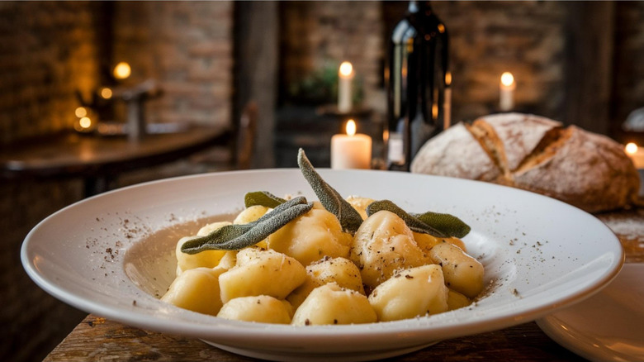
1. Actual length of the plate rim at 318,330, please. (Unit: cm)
~28.2 centimetres.
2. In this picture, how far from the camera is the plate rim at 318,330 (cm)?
~45.2 centimetres.
